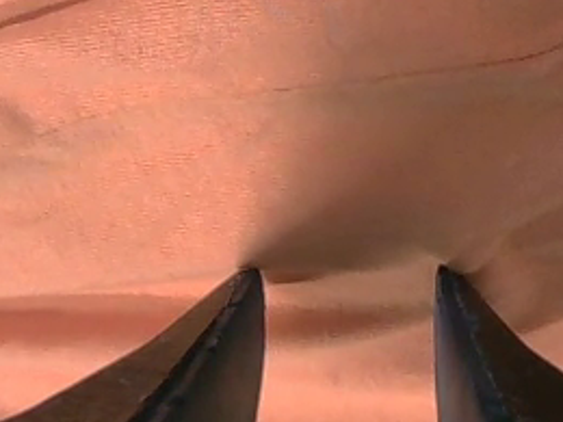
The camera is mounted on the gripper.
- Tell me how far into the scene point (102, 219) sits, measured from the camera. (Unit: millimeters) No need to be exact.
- 155 mm
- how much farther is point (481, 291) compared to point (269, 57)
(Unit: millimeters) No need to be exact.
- 24 mm
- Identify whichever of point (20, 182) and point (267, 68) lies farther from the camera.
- Point (20, 182)
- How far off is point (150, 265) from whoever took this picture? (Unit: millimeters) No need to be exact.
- 160 mm
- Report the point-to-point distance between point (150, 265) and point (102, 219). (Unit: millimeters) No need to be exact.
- 12 mm
